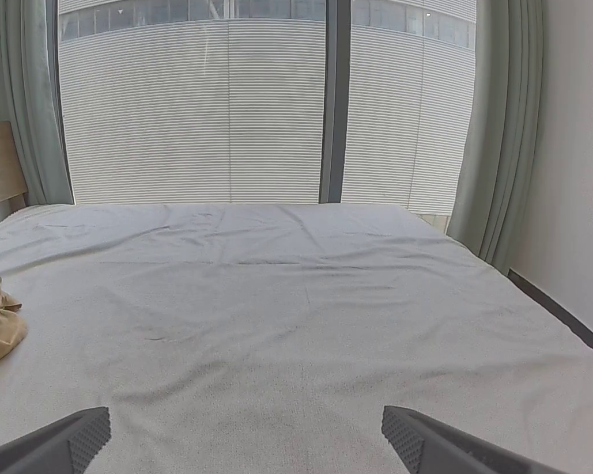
Input: how far apart point (94, 87) and point (294, 413)
I need it in mm. A rough figure will do.
Output: I get 1699 millimetres.
Input: the camera and point (218, 253) less than 400 millimetres apart?
Output: No
Input: Which is nearer to us in this shot, point (294, 413) or point (313, 146)?
Output: Point (294, 413) is nearer.
Input: What distance is point (133, 4) from the camera at? I need it in mm. A rough figure will do.
Output: About 1141 millimetres.
Input: Can you tell me which is farther away, point (249, 251) or point (375, 134)?
Output: It would be point (375, 134).
Input: Distance from point (313, 146) to point (375, 134)? I need it in mm. A rough figure will do.
Output: My estimate is 315 millimetres.
